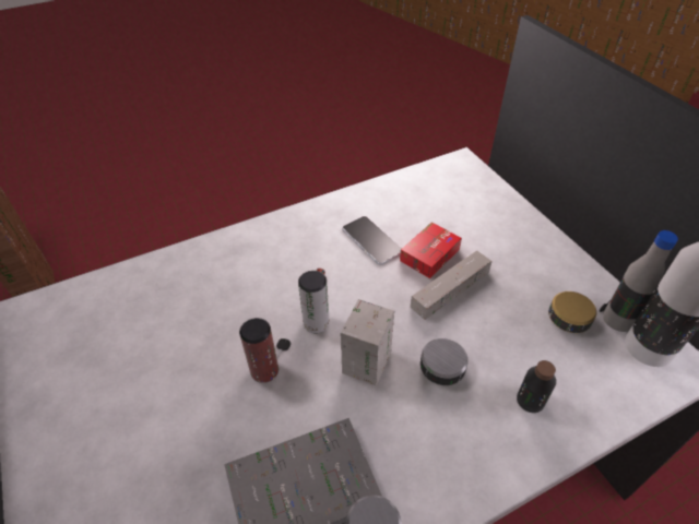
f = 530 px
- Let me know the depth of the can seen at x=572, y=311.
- It's 103.2 cm away.
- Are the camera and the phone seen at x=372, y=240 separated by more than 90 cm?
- yes
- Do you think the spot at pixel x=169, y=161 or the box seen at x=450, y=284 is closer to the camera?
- The box seen at x=450, y=284 is nearer the lens.
